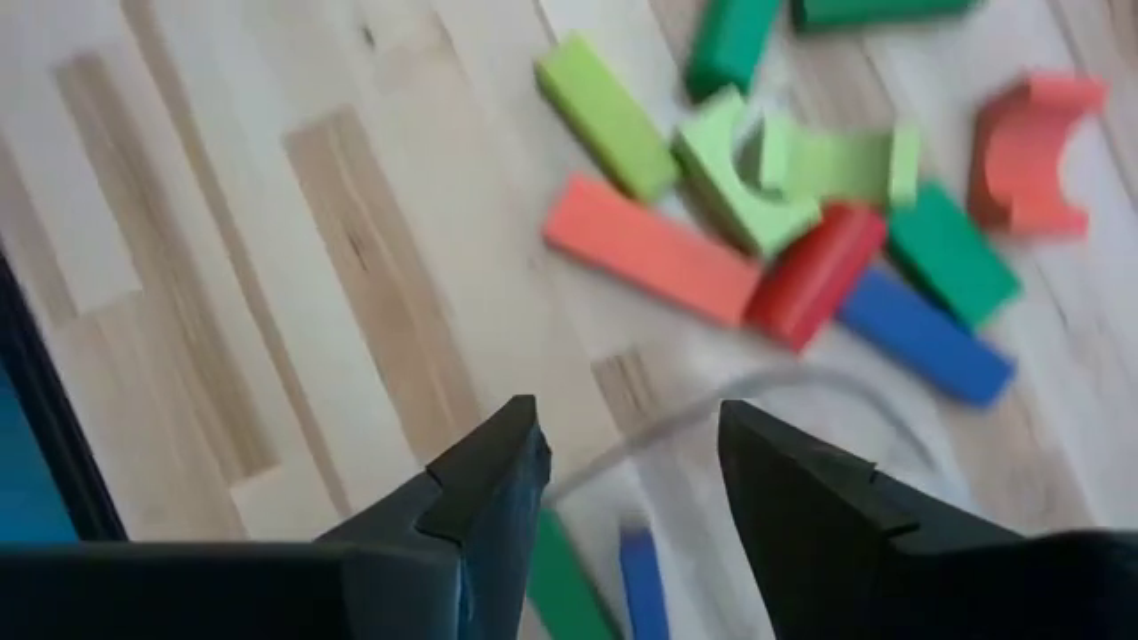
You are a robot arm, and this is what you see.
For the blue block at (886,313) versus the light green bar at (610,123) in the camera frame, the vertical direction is down.
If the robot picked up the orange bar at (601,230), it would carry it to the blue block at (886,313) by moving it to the right in the frame.
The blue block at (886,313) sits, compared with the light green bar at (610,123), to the right in the photo.
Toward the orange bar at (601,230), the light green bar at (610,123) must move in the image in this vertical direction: down.
